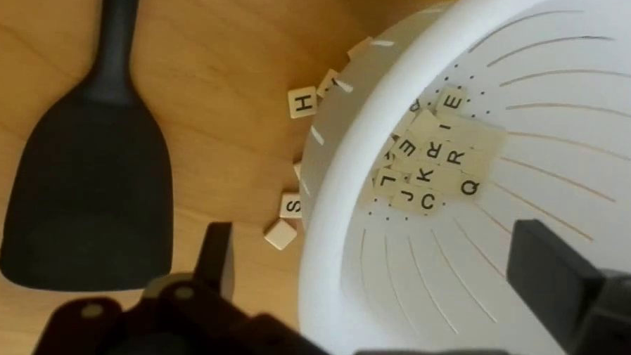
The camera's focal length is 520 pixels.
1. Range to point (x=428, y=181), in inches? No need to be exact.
Depth: 15 inches.
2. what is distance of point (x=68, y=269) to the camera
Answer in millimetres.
Approximately 283 millimetres.
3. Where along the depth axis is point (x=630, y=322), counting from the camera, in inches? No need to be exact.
Close to 4 inches.
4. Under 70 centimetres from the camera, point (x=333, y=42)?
Yes
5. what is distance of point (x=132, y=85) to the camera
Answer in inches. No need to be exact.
That's 12 inches.
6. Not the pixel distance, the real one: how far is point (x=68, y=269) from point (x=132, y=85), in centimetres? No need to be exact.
It's about 11 centimetres.
